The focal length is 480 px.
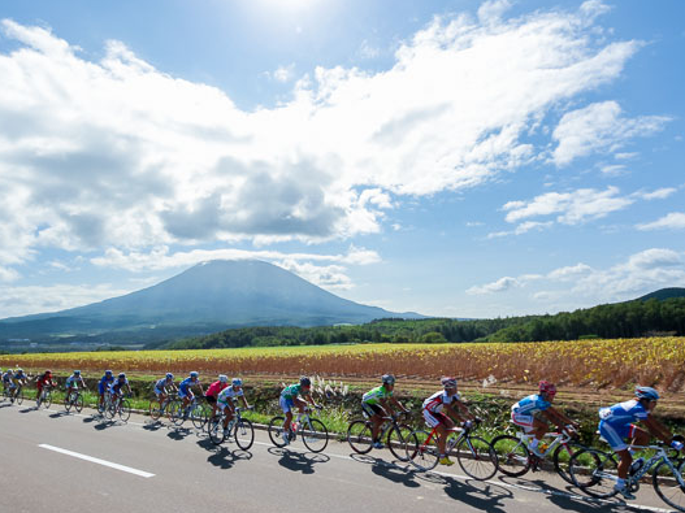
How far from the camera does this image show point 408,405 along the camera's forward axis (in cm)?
1531

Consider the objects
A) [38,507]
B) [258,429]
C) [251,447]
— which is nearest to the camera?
[38,507]

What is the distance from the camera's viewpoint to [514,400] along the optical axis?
1366 cm

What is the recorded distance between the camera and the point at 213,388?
1320 centimetres

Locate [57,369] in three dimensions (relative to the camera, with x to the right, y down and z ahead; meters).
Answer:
(-27.62, 11.06, 47.74)

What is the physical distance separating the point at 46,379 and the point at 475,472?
20000 millimetres

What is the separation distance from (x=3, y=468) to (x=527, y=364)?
23842 mm

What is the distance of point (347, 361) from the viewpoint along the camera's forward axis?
3601cm

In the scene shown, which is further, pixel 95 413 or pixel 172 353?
pixel 172 353

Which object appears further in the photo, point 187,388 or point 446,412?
point 187,388

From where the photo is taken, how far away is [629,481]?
285 inches

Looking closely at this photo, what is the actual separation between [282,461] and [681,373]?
2009 cm

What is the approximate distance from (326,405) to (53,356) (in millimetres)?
62551

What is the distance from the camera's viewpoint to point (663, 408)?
36.0ft

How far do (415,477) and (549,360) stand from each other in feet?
68.0

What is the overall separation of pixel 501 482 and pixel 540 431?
3.74ft

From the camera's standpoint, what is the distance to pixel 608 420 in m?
7.47

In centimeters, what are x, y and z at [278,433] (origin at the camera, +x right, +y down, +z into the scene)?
(-173, 487, 1331)

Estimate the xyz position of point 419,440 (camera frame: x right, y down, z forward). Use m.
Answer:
(1.61, 3.85, 9.98)

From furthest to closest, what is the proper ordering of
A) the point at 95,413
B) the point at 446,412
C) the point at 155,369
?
the point at 155,369 > the point at 95,413 > the point at 446,412

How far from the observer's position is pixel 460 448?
9.69 meters

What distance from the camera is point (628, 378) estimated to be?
2010cm
